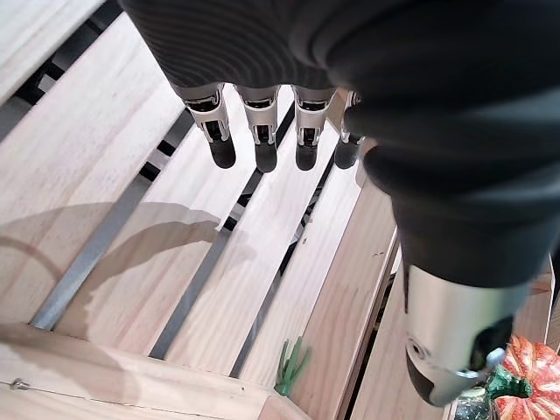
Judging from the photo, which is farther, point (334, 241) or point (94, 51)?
point (334, 241)

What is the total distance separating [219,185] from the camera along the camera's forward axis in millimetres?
230

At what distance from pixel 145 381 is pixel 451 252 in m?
0.19

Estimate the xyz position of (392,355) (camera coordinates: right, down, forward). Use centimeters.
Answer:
(9.1, 11.0, 23.4)

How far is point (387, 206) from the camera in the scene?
12.91 inches

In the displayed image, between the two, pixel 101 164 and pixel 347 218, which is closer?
pixel 101 164

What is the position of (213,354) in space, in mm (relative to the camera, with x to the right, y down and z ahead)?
(-63, 111, 238)

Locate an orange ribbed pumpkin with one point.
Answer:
(531, 378)

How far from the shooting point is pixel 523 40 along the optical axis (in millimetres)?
41

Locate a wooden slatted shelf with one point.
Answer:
[115, 175]

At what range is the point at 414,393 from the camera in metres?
0.21

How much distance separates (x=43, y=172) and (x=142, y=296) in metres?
0.10

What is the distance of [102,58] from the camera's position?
176mm

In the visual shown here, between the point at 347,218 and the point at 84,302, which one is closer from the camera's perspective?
the point at 84,302

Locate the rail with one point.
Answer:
(293, 366)

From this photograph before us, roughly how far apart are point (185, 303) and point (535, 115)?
231mm

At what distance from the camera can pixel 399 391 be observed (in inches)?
8.59

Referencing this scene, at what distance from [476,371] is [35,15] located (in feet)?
0.88

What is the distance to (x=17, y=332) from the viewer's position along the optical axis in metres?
0.14

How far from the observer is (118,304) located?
192 millimetres
